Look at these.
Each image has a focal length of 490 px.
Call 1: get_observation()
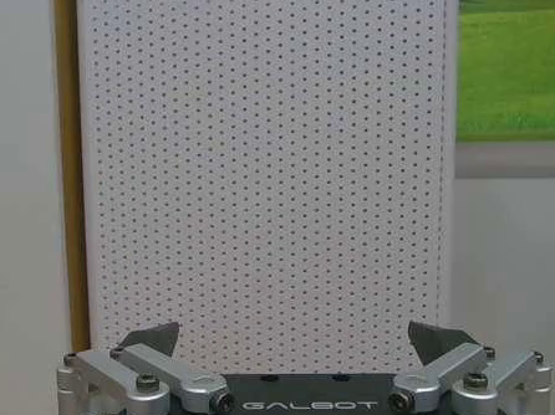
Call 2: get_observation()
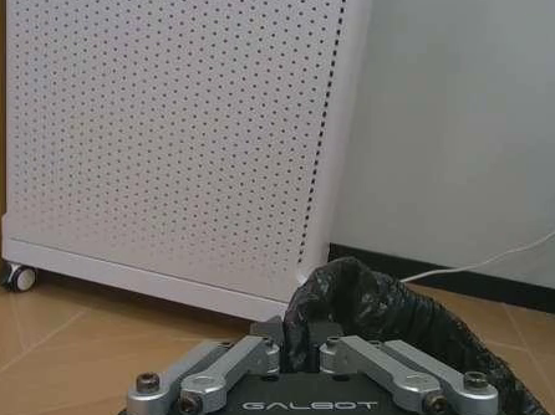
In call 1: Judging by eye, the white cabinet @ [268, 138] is 70.4 cm from the camera.
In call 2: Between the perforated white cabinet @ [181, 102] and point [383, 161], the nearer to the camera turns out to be the perforated white cabinet @ [181, 102].
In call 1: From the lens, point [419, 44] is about 67.1 cm away.
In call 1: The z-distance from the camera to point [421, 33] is 67.0 cm.
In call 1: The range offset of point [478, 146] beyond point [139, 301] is 38.8 cm.
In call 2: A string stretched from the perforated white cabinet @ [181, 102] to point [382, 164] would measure 58.6 cm.
